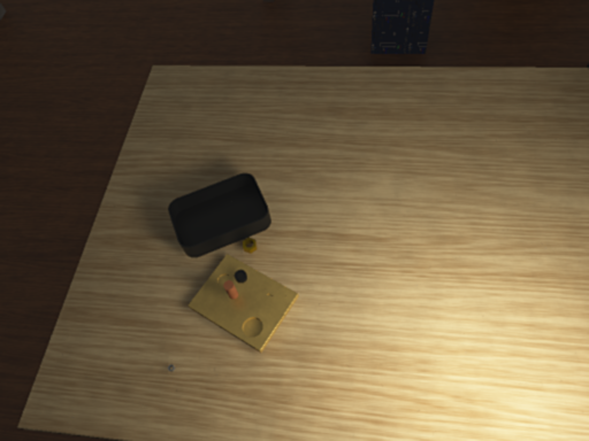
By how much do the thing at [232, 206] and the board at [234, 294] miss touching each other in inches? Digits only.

1

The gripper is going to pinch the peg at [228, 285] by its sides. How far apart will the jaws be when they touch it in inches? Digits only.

1

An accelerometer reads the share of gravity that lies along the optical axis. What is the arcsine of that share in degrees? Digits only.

58

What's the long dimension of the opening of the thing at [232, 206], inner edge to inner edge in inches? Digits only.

9

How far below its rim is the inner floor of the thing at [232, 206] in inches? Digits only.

2

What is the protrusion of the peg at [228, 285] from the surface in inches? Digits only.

2

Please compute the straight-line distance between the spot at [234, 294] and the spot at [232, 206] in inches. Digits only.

10

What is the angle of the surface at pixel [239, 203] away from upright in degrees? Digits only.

90

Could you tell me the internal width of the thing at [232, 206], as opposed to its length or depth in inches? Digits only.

6

